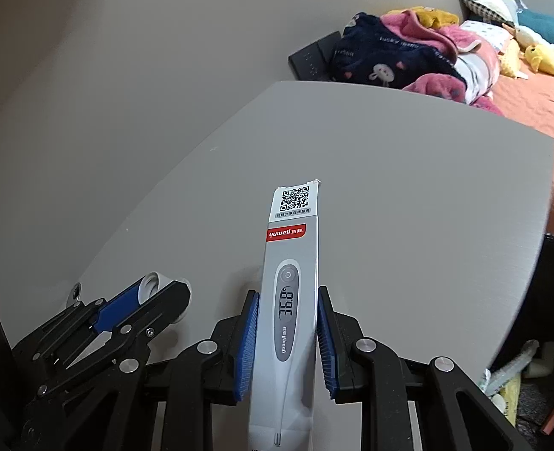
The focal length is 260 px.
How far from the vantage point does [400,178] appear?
214 millimetres

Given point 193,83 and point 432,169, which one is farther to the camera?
point 193,83

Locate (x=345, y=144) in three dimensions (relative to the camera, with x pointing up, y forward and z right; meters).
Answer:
(0.089, 0.272, 0.075)

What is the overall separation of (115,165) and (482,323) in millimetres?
500

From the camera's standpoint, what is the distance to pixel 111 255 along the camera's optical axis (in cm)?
37.1

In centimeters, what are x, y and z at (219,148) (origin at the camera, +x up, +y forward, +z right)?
(12.4, 40.1, -9.4)

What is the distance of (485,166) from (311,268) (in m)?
0.202

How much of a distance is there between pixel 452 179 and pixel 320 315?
0.590 feet

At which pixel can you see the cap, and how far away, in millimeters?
(150,284), 159 millimeters

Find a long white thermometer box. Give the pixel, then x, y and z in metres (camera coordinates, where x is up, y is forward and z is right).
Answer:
(289, 311), at (-0.035, 0.103, 0.005)

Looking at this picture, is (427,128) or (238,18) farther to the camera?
(238,18)

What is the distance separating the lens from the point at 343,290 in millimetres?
179

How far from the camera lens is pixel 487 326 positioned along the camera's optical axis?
11.6 cm

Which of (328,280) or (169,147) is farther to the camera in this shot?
(169,147)

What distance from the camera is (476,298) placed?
130mm

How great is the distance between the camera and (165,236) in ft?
1.049

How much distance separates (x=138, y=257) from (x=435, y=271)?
1.137 feet

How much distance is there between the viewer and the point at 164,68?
0.343 metres

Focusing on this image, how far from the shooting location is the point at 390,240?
185mm
